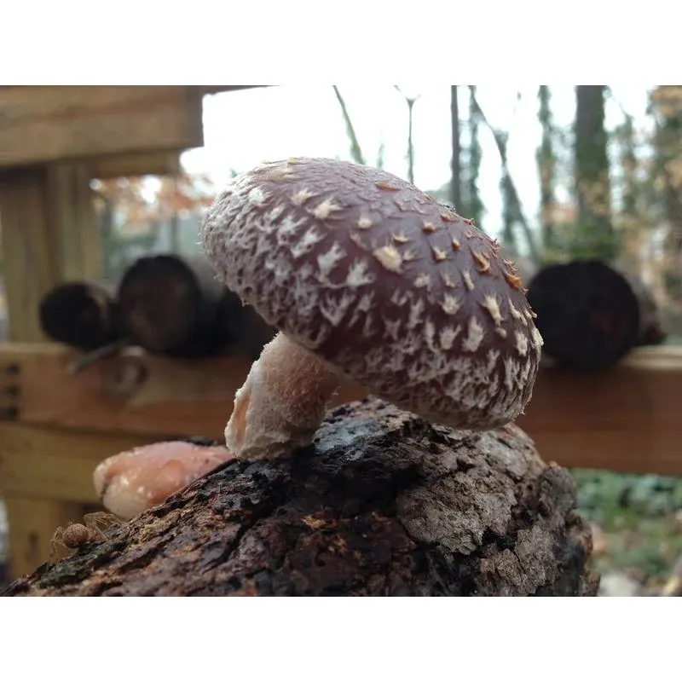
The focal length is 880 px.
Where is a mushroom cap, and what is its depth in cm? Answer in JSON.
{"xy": [380, 286], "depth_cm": 19.0}
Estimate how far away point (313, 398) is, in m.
0.224
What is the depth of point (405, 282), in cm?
19.2
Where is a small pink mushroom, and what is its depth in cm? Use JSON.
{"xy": [153, 473], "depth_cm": 24.2}
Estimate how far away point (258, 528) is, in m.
0.207
